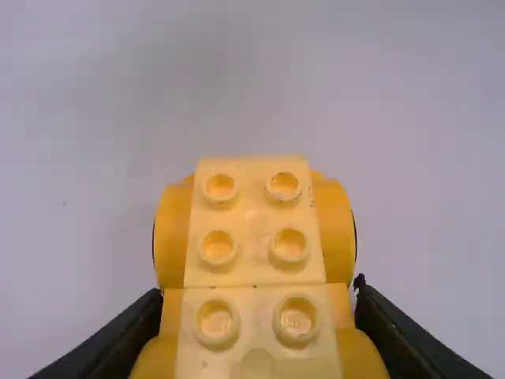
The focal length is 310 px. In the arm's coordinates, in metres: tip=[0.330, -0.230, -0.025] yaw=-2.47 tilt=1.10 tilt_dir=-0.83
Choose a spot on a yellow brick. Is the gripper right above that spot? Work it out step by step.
Yellow brick: pixel (255, 228)
Spot straight below the gripper: (260, 304)
Offset right in the image: about 0.004 m
Offset up in the image: about 0.006 m
Image right, in the arm's axes = (cos(yaw), sin(yaw)) = (cos(-2.47), sin(-2.47)) = (-0.783, -0.622)
Image up, in the arm's axes = (-sin(yaw), cos(yaw)) = (0.622, -0.783)
Move = offset right * image right + offset up * image up = 0.004 * (-0.783, -0.622) + 0.006 * (0.622, -0.783) = (0.001, -0.007) m
Target = tip + move = (0.330, -0.230) + (0.001, -0.007) = (0.331, -0.237) m
Distance to move = sqrt(0.001^2 + (-0.007)^2) = 0.007 m
Lined up (within 0.02 m)? 0.007 < 0.02, so yes
